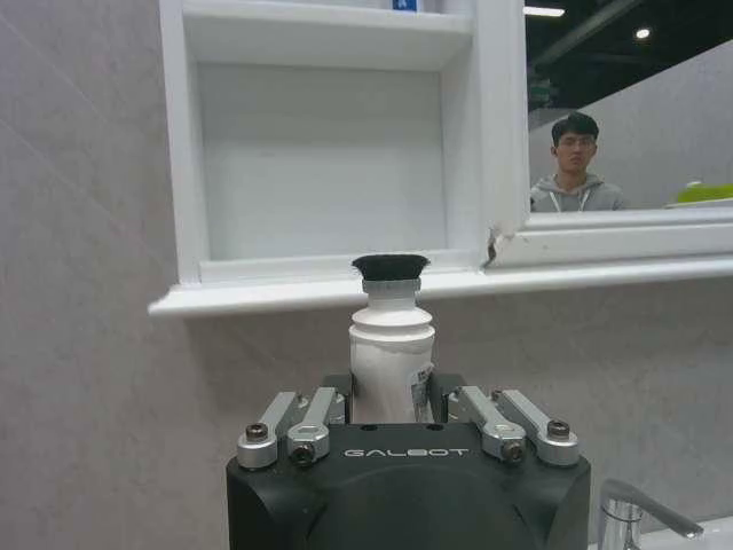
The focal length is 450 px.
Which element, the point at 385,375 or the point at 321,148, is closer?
the point at 385,375

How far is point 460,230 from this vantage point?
1.612 ft

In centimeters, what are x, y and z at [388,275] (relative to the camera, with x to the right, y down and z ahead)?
(0.9, -0.3, 19.4)

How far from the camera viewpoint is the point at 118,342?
1.534 ft

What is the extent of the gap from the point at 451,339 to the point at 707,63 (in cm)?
53.1

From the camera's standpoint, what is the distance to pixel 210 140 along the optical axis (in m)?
0.47

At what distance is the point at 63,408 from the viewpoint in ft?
1.51

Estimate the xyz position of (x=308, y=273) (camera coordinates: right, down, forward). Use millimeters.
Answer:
(-53, -7, 406)

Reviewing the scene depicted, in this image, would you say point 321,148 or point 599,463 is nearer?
point 321,148

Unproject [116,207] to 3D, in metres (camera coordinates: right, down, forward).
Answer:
(-0.259, -0.076, 0.461)

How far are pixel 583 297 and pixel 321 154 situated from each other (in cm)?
37.8

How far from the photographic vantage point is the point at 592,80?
54.9 centimetres

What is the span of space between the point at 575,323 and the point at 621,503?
21.0cm

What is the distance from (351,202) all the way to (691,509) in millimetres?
653

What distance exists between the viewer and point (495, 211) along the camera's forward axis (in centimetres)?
42.8

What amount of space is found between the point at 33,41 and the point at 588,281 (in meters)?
0.60

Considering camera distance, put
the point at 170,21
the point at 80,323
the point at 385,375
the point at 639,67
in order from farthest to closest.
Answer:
the point at 639,67 > the point at 80,323 > the point at 170,21 > the point at 385,375

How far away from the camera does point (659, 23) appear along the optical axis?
1.901 feet

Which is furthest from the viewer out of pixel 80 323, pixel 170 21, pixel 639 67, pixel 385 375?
pixel 639 67

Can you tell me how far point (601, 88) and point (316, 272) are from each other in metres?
0.44

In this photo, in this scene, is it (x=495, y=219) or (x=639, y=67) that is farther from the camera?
(x=639, y=67)

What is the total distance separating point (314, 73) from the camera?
0.49 m

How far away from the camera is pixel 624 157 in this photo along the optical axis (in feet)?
1.79
